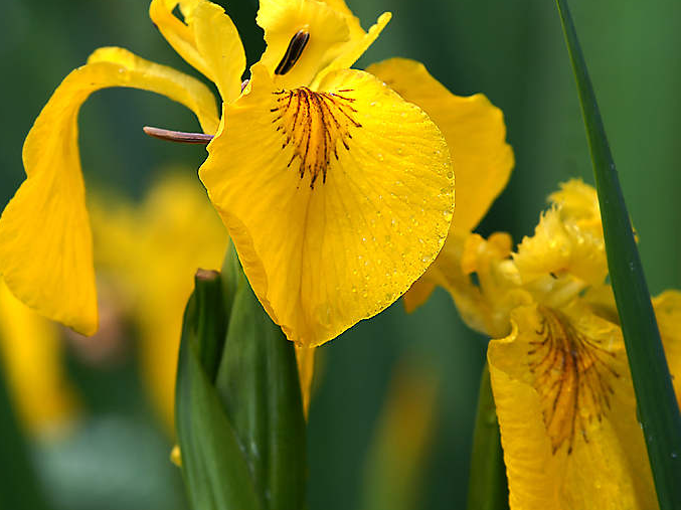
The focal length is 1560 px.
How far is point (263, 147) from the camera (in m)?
0.239
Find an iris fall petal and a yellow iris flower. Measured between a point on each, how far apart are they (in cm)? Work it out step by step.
Iris fall petal: at (330, 197), depth: about 24.1 cm
Yellow iris flower: at (266, 165), depth: about 23.9 cm
Difference in the image plane: about 1.1 cm
Depth difference = 24.1 - 23.9 = 0.2 cm
Total distance = sqrt(difference in the image plane^2 + depth difference^2) = sqrt(1.1^2 + 0.2^2) = 1.1 cm
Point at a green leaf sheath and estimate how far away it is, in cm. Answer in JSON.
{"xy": [267, 422], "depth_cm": 26.2}
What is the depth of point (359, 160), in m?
0.242
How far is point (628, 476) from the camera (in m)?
0.251
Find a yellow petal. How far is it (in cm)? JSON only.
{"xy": [572, 460], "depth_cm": 25.1}
